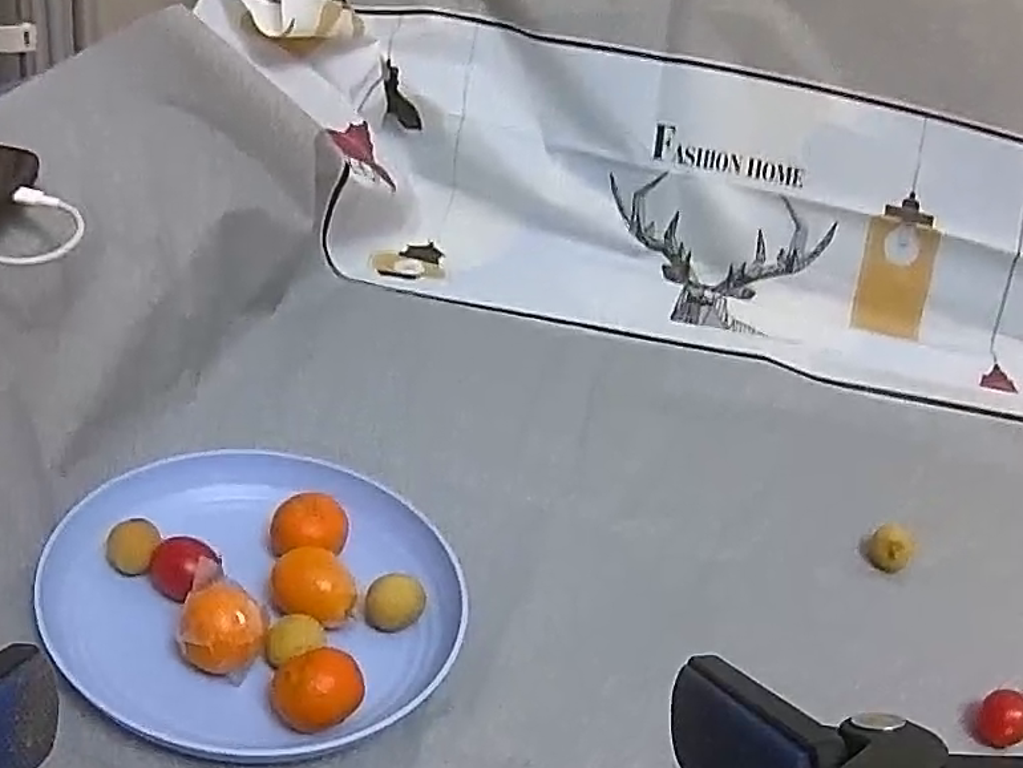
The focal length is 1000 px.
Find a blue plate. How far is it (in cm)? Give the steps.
Location: (105, 629)
Opposite edges: (35, 607), (465, 607)
Size in the image = 465 - 35 = 430 px
Actual size ~ 19.9 cm
Depth = focal length * actual size / size in the image = 1000 * 19.9 / 430 = 46.3 cm
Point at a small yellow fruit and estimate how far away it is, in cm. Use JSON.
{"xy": [290, 635], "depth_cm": 43.3}
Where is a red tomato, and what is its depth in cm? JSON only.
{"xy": [1006, 712], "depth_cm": 41.2}
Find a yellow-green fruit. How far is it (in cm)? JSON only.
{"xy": [392, 605], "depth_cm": 46.0}
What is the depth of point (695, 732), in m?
0.13
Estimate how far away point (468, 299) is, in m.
0.75
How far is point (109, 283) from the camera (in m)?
0.52
